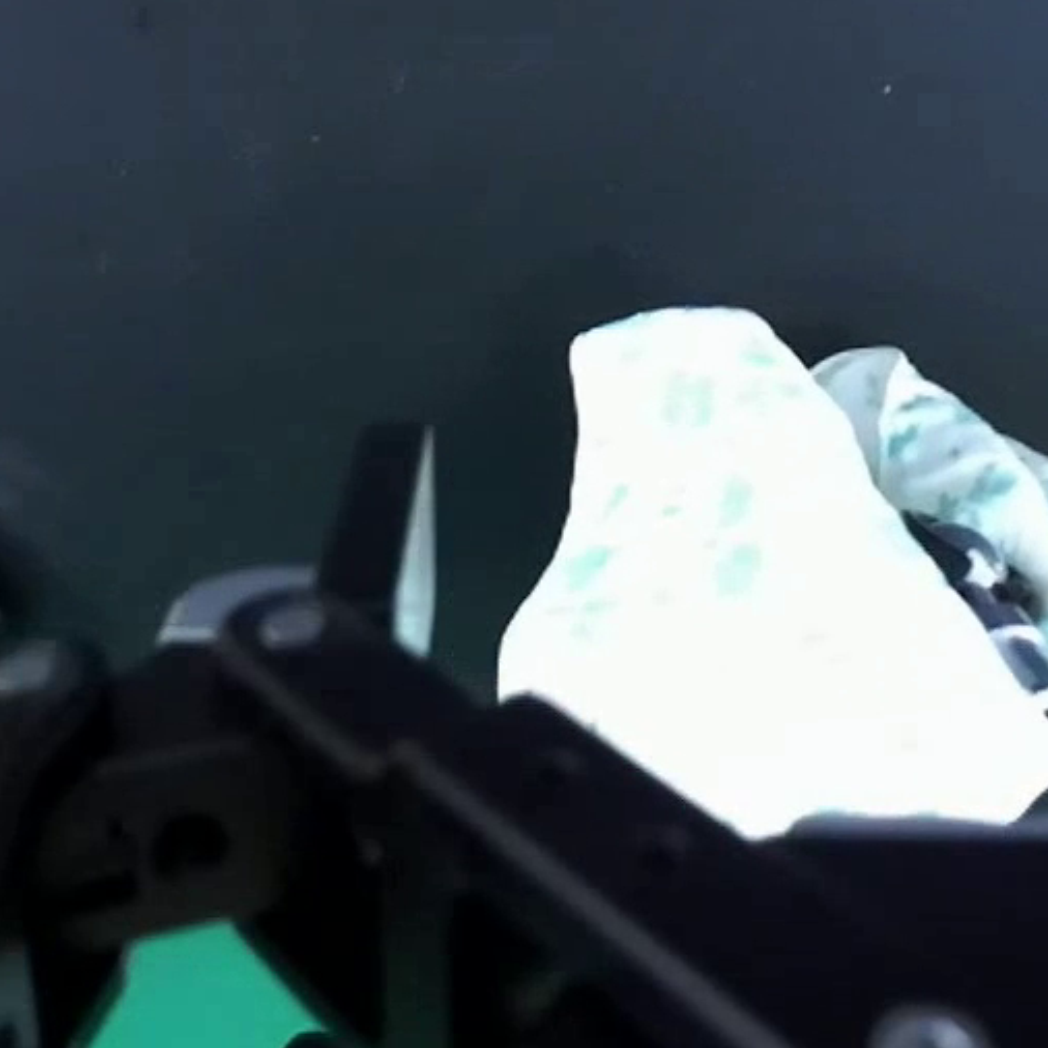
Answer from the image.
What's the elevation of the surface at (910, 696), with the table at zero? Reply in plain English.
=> It's 18.5 cm up.
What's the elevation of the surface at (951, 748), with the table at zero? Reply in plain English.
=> Its height is 19.2 cm.
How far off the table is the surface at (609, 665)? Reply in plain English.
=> Its height is 16.8 cm.
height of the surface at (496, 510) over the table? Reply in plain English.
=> It's 0.0 cm up.
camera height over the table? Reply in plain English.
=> The camera is at 36.2 cm.
